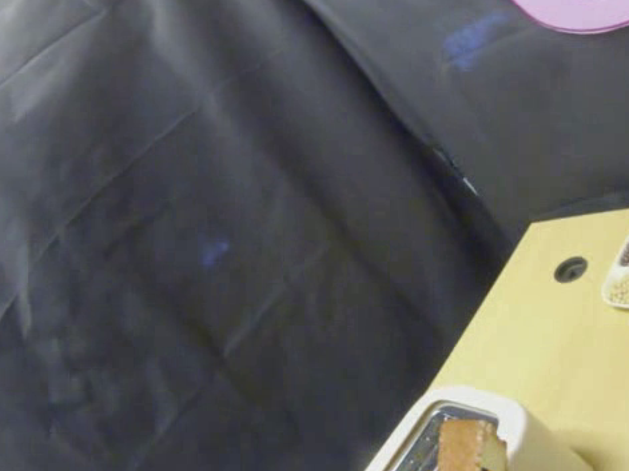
Does the white toaster located at <554, 463> fall at a range of less than 36 cm from the camera? Write 1 for yes and 0 for no.
1
Give me the depth of the surface at <548, 282>. (in centimetres) Use a full sentence.
The camera's distance to the surface at <548, 282> comes out to 58 cm.
Depth of the surface at <194, 98> from the viewer? (in centimetres) Use a full sentence.
Judging by eye, the surface at <194, 98> is 75 cm from the camera.
In this picture, how far from the camera is the surface at <536, 171>? (in centimetres) Use a full sentence.
Looking through the camera, the surface at <536, 171> is about 74 cm away.
Along the viewing direction, how far away is the surface at <162, 455>? (in centimetres) Use a full sentence.
The camera depth at the surface at <162, 455> is 64 cm.
Quick one: depth of the surface at <596, 348>? (in centimetres) Use a full sentence.
The estimated depth of the surface at <596, 348> from the camera is 41 cm.
